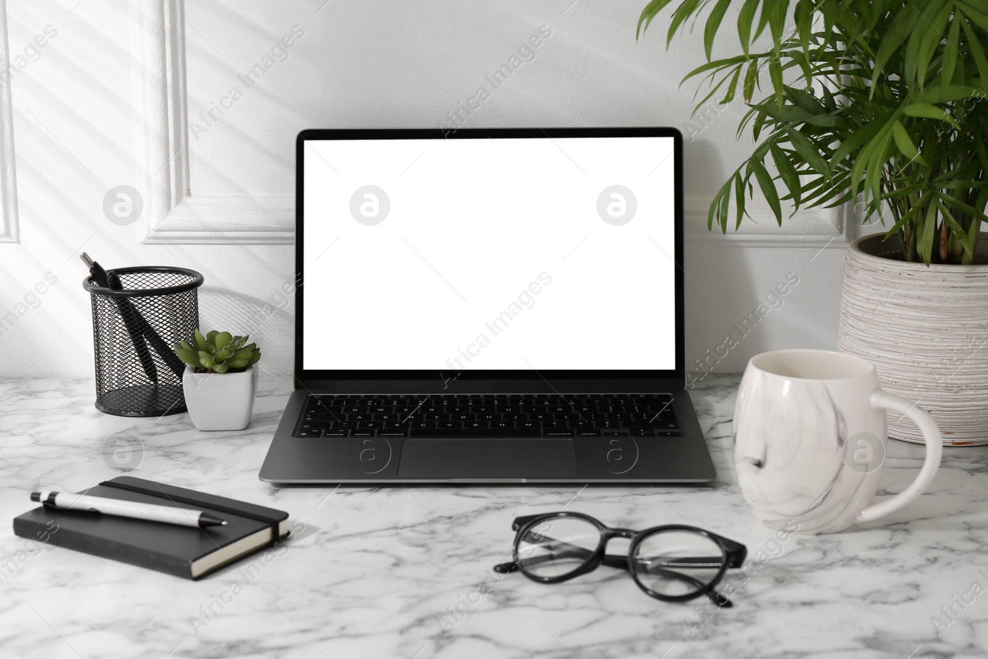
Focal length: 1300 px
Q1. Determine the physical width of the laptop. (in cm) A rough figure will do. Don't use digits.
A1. Thirty centimetres

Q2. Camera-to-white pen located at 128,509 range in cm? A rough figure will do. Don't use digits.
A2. Seventy-nine centimetres

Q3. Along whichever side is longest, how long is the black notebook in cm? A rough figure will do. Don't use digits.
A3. Sixteen centimetres

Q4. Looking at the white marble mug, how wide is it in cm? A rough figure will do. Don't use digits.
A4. Twelve centimetres

